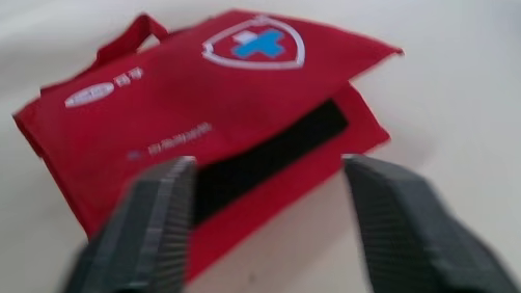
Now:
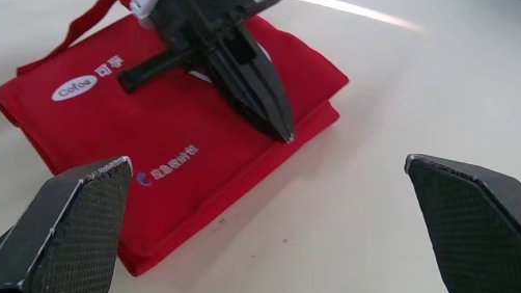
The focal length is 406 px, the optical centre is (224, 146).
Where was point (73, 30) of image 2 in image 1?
[100, 51]
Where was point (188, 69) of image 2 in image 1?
moved
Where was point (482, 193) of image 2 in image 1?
on the gripper
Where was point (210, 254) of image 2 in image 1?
out of view
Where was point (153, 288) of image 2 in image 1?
out of view
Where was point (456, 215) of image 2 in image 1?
on the gripper
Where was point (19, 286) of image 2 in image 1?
on the gripper
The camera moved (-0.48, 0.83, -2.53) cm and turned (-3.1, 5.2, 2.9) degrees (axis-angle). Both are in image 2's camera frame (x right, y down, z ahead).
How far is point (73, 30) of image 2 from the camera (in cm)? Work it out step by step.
Match in image 1: (100, 51)
Lens distortion: small
Corrected for the turn = (100, 51) rotated by (3.1, -5.2, -2.9) degrees = (51, 32)
Parallax in x = 51 − 73 = -22 px
Pixels from centre = 51 − 224 = -173 px
Depth = (focal length × move right − pixels from centre × move ahead) ÷ parallax = (406 × (-0.48) − (-173) × (-2.53)) ÷ (-22) = (-194.88 − 437.69) ÷ (-22) = -632.57 ÷ (-22) = 28.8 cm
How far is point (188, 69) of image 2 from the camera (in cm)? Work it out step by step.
Match in image 1: it moved, so can't triangulate
Estimated depth ≈ 25.6 cm
